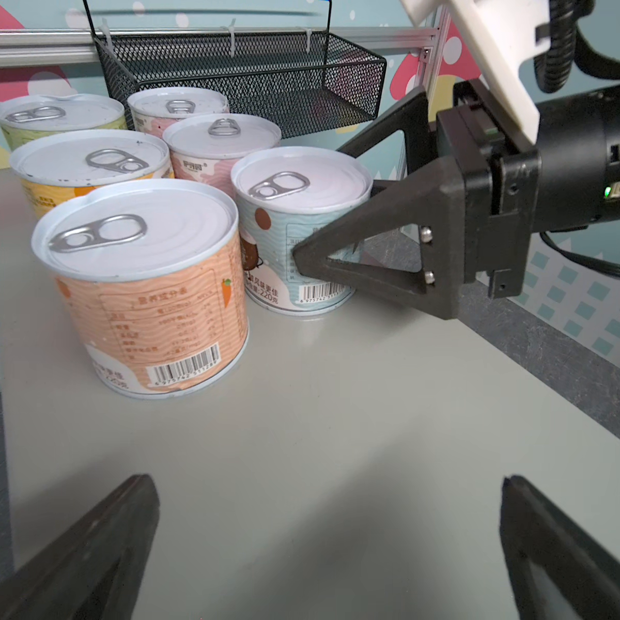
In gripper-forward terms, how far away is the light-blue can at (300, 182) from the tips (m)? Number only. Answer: 0.125
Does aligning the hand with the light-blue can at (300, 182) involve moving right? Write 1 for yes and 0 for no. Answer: 0
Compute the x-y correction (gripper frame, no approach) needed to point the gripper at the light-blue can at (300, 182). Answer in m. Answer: left 0.010, up 0.057
